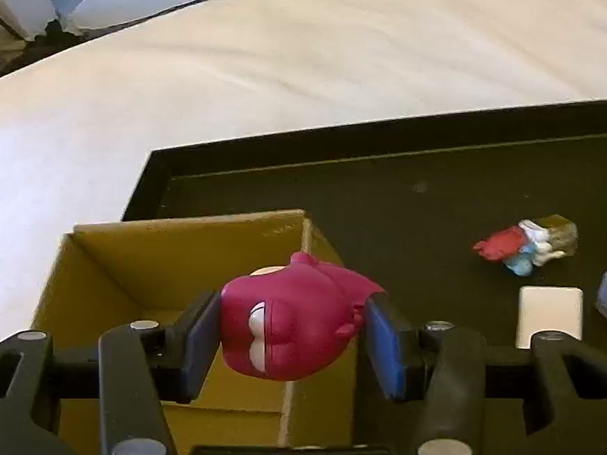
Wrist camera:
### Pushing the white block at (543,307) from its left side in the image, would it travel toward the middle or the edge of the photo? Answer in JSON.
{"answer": "the edge"}

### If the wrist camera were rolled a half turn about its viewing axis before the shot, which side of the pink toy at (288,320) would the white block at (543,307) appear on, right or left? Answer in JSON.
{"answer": "left"}

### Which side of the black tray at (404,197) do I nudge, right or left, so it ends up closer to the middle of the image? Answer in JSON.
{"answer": "right"}

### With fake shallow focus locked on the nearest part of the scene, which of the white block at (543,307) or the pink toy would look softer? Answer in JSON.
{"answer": "the white block"}

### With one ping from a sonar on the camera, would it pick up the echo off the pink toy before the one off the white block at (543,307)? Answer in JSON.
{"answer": "yes"}

